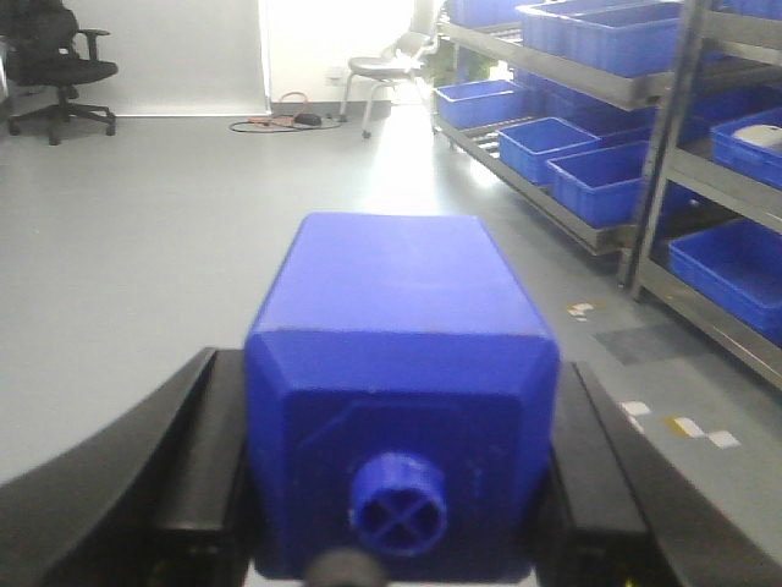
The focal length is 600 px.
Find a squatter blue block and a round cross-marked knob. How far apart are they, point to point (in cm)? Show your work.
Squatter blue block: at (403, 357), depth ≈ 8.1 cm
Round cross-marked knob: at (397, 513), depth ≈ 8.0 cm
Difference in the image plane ≈ 2.0 cm
Depth difference = 8.1 - 8.0 = 0.1 cm
Total distance = √(difference in the image plane² + depth difference²) = √(2.0² + 0.1²) = 2.0 cm
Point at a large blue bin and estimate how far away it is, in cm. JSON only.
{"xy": [557, 133], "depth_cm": 271.2}
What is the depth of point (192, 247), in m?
2.449
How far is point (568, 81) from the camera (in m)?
2.159
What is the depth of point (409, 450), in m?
0.080
